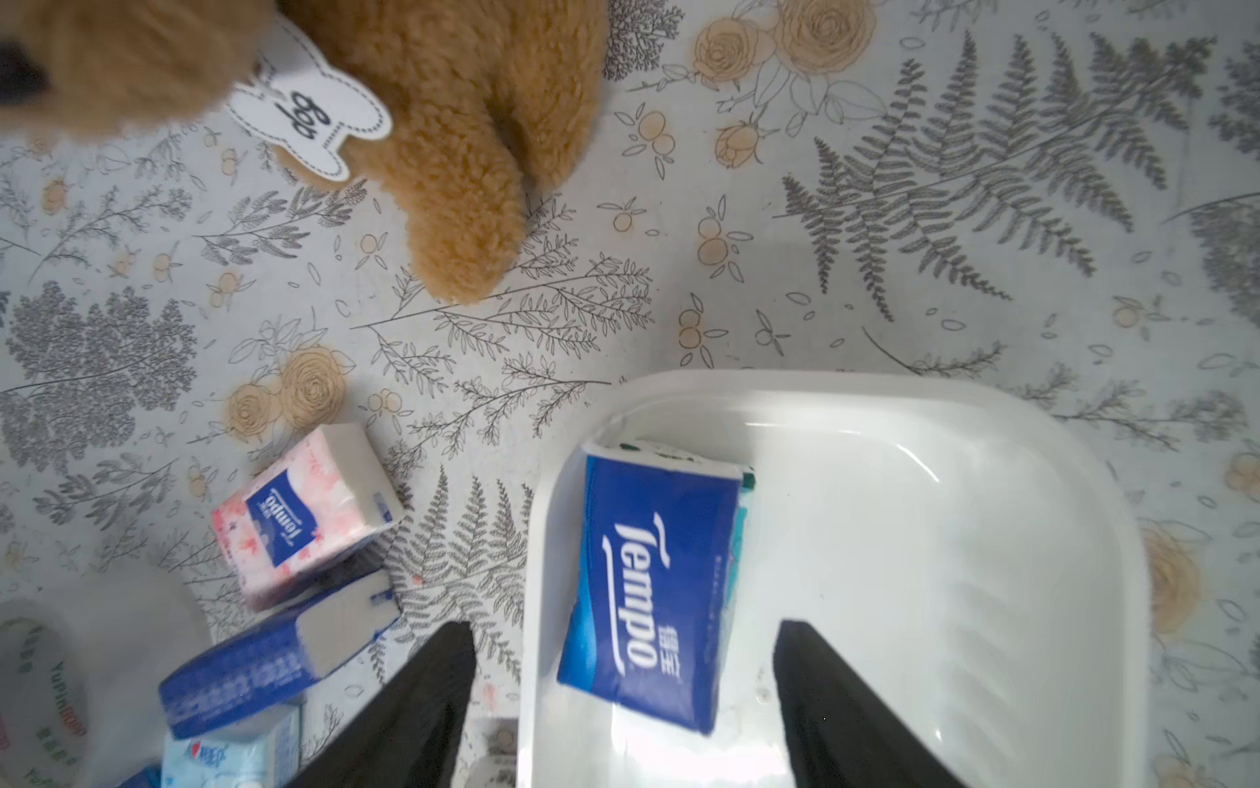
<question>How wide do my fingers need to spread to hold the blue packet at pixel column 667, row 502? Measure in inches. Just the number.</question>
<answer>1.9</answer>
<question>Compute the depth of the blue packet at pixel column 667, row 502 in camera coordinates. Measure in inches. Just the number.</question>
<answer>5.2</answer>
